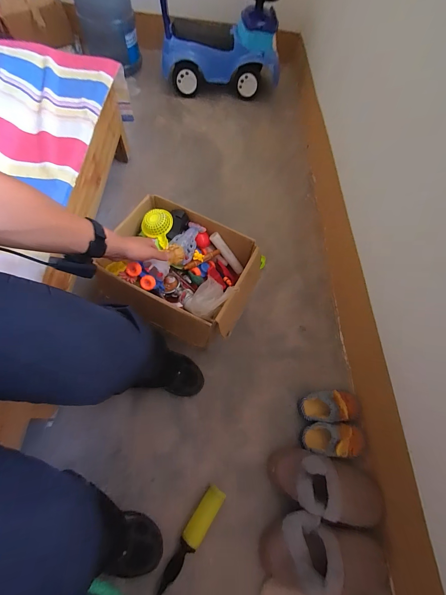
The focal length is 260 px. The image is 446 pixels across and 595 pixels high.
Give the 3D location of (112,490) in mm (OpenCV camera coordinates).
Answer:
(-258, 449, 600)

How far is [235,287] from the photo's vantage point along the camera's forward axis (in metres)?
0.571

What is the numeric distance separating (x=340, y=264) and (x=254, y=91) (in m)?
1.008

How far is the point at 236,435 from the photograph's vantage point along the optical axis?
70.7cm

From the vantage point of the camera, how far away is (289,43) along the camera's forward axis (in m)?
1.396

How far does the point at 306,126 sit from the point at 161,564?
161.4 cm

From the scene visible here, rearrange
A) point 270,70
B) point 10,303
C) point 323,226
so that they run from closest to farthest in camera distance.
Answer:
point 10,303, point 323,226, point 270,70

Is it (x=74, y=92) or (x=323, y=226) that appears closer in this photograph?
(x=74, y=92)

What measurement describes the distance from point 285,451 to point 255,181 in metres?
1.023

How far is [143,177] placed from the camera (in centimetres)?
108.6

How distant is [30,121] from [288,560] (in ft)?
3.957

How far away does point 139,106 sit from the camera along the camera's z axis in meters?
1.325

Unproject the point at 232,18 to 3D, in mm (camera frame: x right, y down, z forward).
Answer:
(53, -1555, 1434)

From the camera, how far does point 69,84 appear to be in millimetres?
750

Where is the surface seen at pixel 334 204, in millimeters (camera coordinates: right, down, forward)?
(470, -390, 1081)

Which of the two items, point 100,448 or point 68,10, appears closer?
point 100,448

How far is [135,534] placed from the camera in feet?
1.823

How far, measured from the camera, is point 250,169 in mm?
1147

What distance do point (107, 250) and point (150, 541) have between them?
0.617 metres

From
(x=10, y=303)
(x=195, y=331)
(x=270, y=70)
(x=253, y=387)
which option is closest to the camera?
(x=10, y=303)

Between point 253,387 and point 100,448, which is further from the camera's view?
point 253,387

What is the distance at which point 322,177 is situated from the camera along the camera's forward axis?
113.4 centimetres

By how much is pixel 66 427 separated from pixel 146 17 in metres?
2.005
